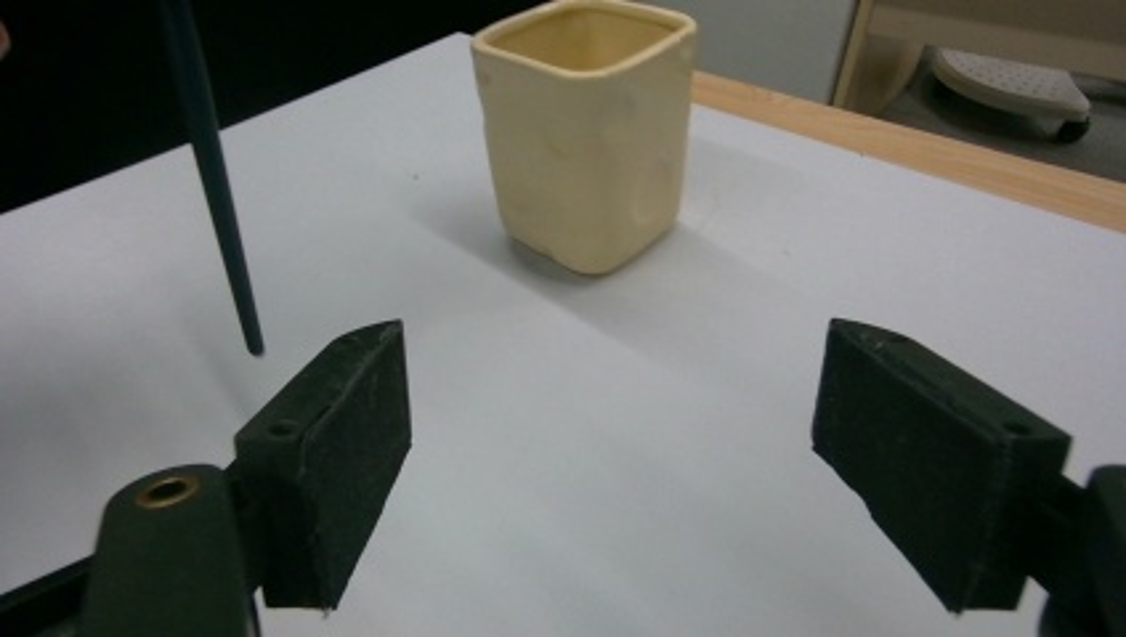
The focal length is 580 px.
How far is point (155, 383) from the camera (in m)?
0.269
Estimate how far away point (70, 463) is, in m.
0.239
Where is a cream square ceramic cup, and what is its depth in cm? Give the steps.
Location: (588, 189)
Edge pixels: (487, 136), (686, 136)
Size in pixels = 686 - 487 = 199 px
Real size ≈ 9.5 cm
Depth = focal length × real size / size in pixels = 580 × 9.5 / 199 = 27.7 cm
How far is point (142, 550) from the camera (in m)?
0.053
